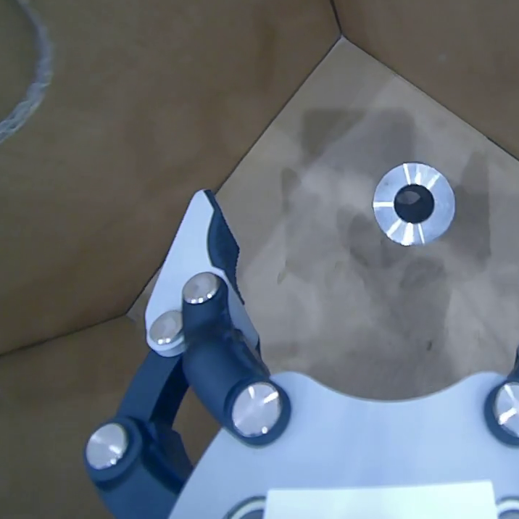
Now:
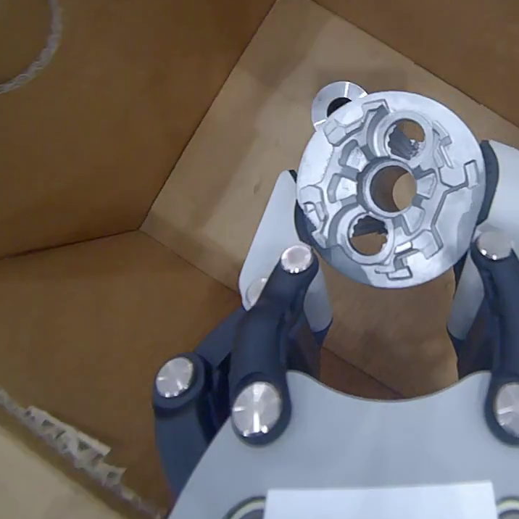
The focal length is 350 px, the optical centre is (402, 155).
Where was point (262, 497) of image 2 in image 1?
on the gripper
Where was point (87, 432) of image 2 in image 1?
out of view
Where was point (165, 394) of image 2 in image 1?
on the gripper
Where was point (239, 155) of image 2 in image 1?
[262, 234]
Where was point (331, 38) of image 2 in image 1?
[389, 99]
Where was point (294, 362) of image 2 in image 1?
on the gripper
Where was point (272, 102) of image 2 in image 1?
[310, 171]
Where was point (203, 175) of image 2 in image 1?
hidden
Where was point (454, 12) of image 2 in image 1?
out of view
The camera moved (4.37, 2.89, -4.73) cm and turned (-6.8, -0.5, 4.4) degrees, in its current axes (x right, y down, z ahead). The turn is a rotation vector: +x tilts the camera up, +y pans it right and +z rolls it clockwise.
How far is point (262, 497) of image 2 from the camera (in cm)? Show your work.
Match in image 1: it moves with the camera, so can't triangulate
Estimated depth ≈ 4.8 cm
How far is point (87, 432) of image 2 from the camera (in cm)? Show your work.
Match in image 1: out of view, so can't triangulate
Estimated depth ≈ 12.5 cm
